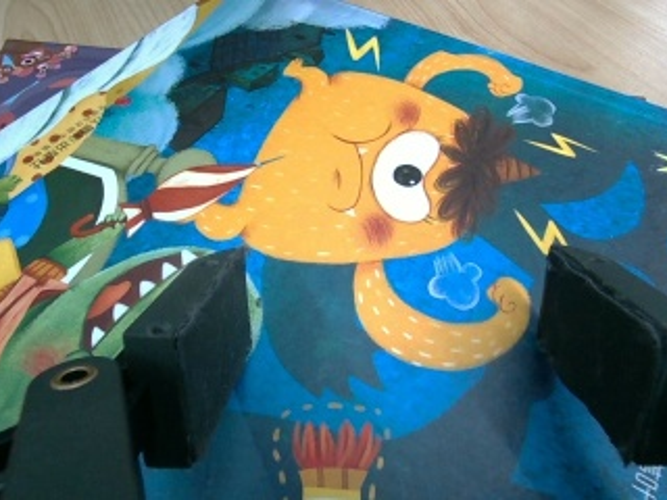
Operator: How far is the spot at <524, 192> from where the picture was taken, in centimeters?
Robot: About 12.6 cm
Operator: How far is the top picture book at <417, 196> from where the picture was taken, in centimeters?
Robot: About 12.7 cm
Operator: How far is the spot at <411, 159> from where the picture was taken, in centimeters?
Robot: About 13.5 cm
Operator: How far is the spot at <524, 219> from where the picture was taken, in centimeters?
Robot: About 12.1 cm
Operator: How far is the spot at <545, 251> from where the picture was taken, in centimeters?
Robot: About 11.5 cm
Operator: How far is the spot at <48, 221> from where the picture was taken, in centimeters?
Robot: About 13.0 cm
